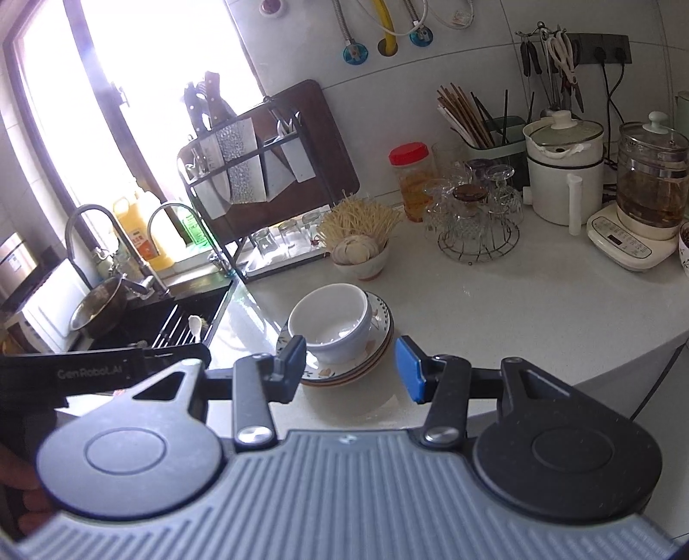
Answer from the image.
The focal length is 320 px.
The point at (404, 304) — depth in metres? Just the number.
0.535
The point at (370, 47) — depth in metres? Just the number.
0.593
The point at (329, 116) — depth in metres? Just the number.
0.666
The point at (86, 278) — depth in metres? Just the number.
1.008
